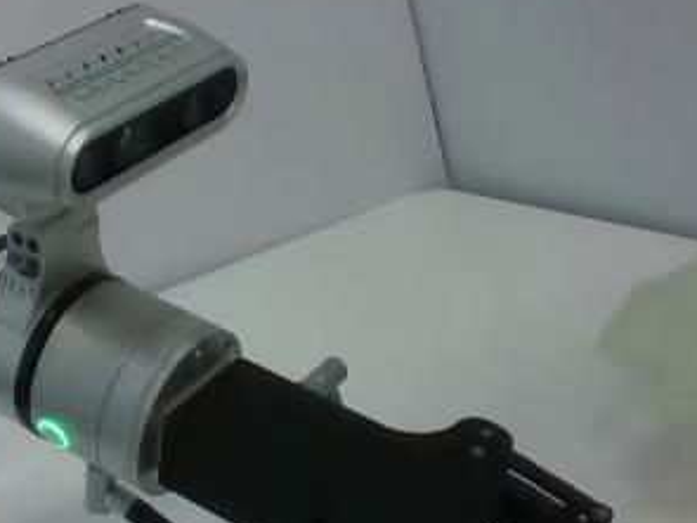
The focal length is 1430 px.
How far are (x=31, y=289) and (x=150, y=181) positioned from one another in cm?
50.5

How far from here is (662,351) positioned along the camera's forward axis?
54.2 cm

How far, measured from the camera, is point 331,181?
3.227 feet

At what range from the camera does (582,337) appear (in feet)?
2.278

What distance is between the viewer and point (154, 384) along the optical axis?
0.406 meters

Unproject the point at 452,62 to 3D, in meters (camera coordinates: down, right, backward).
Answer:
(-0.132, 0.069, -0.965)

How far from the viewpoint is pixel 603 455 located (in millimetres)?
572

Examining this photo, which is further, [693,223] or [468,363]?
[693,223]

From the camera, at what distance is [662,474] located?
546 mm

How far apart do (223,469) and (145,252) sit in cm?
53.8

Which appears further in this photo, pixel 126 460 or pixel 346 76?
pixel 346 76

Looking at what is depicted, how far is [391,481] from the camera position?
391mm

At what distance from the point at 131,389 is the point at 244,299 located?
0.468 metres

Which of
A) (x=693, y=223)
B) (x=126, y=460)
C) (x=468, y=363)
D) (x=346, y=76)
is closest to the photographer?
(x=126, y=460)

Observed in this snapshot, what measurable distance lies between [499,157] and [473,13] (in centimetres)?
9.9

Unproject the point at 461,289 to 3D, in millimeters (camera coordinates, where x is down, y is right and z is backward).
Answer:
(16, 63, -798)

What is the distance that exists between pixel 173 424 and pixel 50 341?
4.5 cm

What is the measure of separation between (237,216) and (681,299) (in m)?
0.437

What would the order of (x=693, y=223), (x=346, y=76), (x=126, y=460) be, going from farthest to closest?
(x=346, y=76) → (x=693, y=223) → (x=126, y=460)

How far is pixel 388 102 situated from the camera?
39.06 inches

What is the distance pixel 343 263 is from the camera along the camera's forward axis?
89.9 centimetres

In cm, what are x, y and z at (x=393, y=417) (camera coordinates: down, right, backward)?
(7.1, 2.1, -65.3)
